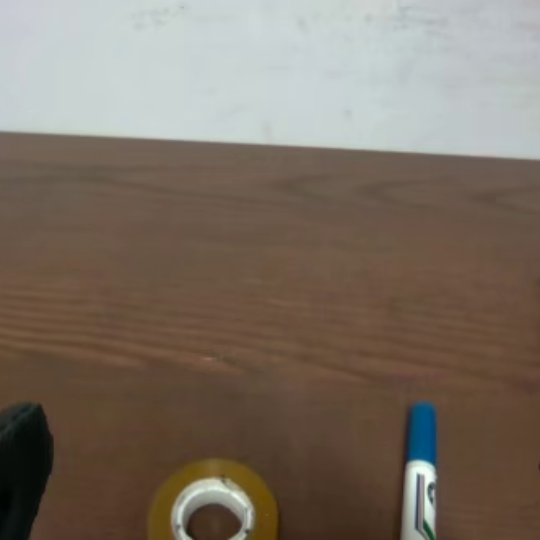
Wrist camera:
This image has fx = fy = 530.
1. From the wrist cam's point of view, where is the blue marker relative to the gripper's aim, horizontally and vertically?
Right by 0.061 meters, down by 0.132 meters
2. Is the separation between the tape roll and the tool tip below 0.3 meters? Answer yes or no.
Yes
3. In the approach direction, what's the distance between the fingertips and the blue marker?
0.108 meters
